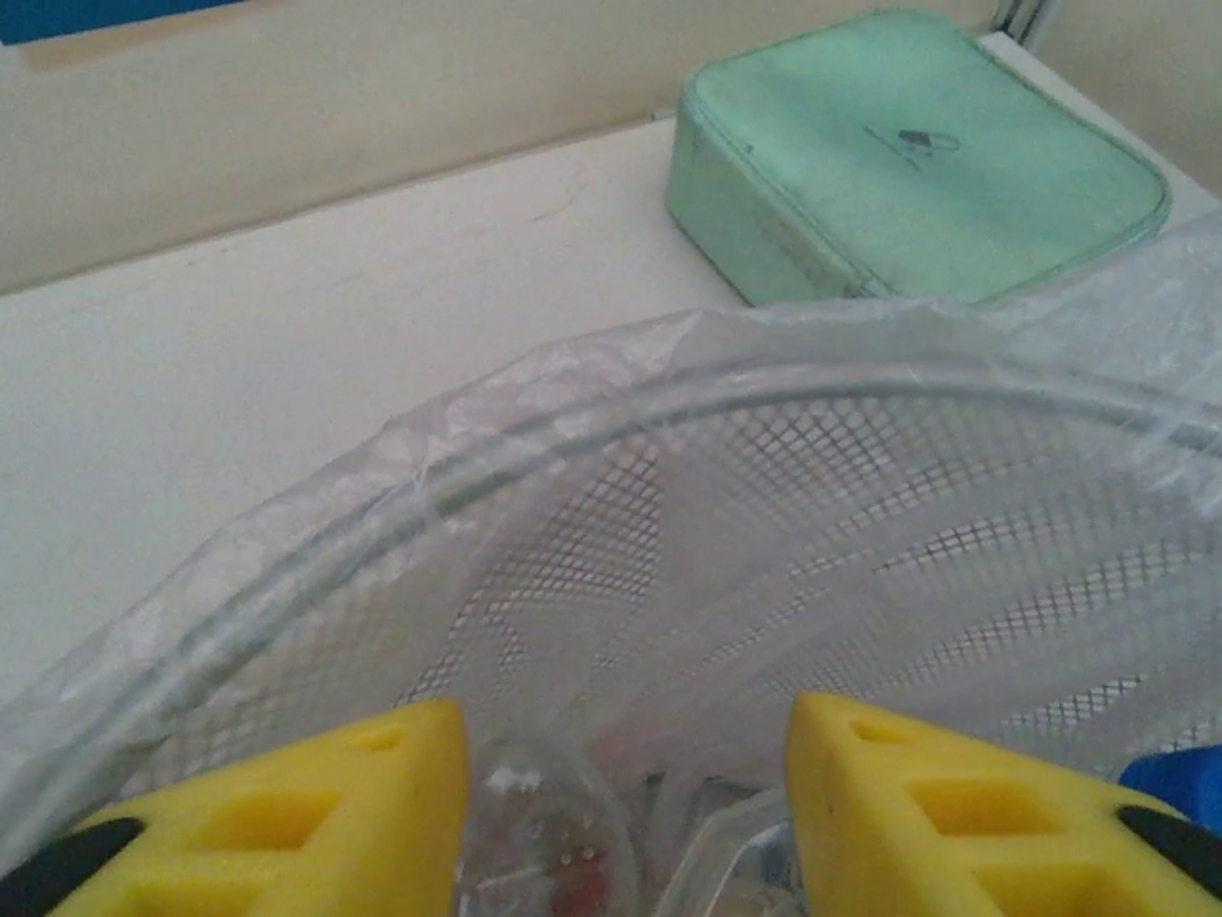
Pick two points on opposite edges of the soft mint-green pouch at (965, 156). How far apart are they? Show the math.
Real span: about 29.1 cm
Opposite edges: (670, 159), (1138, 155)
Apparent span = sqrt((1138 - 670)^2 + (159 - 155)^2) = 468 px
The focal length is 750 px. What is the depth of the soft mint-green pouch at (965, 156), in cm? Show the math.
Depth = focal length * real span / apparent span = 750 * 29.1 / 468 = 46.6 cm
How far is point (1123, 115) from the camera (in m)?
0.687
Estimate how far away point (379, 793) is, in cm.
6.8
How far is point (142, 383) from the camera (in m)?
0.443
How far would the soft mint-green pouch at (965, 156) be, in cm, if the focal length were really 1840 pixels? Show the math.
Depth = focal length * real span / apparent span = 1840 * 29.1 / 468 = 114.4 cm
